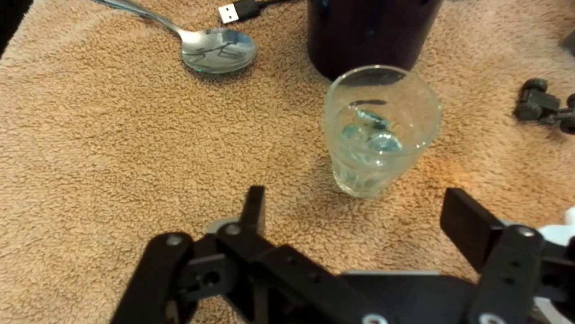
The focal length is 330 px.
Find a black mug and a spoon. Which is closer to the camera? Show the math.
Black mug: at (364, 32), depth ≈ 18.6 cm
Spoon: at (218, 48), depth ≈ 22.2 cm
Depths: 18.6 < 22.2
Answer: black mug
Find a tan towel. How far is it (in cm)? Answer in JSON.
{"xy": [140, 142], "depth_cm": 21.2}
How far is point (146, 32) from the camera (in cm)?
25.2
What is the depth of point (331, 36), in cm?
20.0
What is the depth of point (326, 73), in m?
0.228
